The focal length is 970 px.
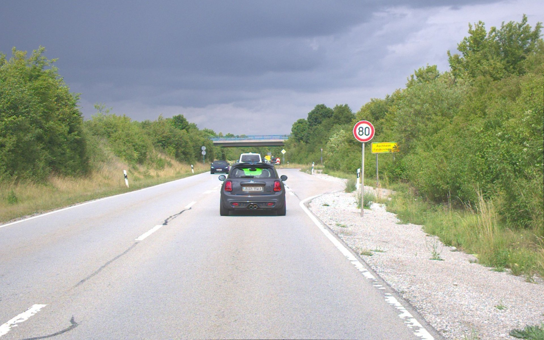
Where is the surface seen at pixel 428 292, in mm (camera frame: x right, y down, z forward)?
(1837, 1448, 11248)

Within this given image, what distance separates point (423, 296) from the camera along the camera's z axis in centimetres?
1098

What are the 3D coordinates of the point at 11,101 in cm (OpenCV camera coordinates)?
(-1113, -276, 4174)

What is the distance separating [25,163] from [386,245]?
27178 millimetres

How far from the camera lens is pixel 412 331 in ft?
27.9

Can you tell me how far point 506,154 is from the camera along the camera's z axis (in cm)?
2296

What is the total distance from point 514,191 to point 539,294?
24.7 feet

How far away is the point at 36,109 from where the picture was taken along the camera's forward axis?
42.4 meters

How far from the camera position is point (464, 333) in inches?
341

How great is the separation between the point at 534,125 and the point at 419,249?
6.18 meters

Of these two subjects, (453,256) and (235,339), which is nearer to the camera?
(235,339)

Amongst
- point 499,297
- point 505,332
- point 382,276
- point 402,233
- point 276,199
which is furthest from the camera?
point 276,199

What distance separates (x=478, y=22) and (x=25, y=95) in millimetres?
25601

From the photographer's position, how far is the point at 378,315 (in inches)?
370

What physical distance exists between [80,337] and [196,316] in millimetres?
1422

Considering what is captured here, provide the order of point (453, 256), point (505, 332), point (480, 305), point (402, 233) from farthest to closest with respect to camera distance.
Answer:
point (402, 233) → point (453, 256) → point (480, 305) → point (505, 332)

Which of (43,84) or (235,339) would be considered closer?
(235,339)

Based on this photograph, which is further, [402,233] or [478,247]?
[402,233]

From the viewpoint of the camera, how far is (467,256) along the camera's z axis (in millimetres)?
17802

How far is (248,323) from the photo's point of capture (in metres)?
8.95

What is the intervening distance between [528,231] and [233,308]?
10.3 meters

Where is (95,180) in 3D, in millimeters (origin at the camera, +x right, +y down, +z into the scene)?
(-9345, 725, 52007)

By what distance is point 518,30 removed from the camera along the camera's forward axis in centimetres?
4978
